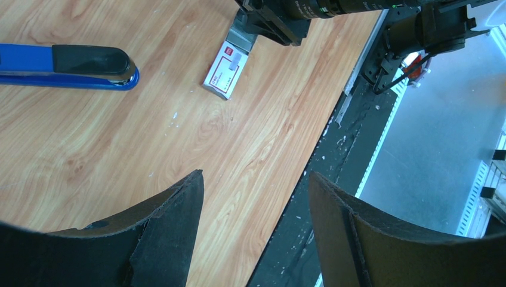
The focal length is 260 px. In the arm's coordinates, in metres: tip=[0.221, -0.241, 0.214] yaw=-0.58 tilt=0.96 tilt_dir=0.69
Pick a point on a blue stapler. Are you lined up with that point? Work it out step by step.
Blue stapler: pixel (60, 66)
Where the gripper would land if it went straight down: (193, 159)
Offset right in the image ≈ -0.131 m
Offset up in the image ≈ 0.087 m
Image right, in the arm's axes = (cos(yaw), sin(yaw)) = (cos(-0.58), sin(-0.58)) = (0.836, -0.548)
Image up, in the arm's axes = (-sin(yaw), cos(yaw)) = (0.548, 0.836)
Move = offset right * image right + offset up * image up = -0.131 * (0.836, -0.548) + 0.087 * (0.548, 0.836) = (-0.062, 0.145) m
New position = tip + move = (0.221, -0.241) + (-0.062, 0.145) = (0.159, -0.096) m
Distance to move = sqrt((-0.062)^2 + 0.145^2) = 0.158 m
Lined up (within 0.02 m)? 0.158 >= 0.02, so no
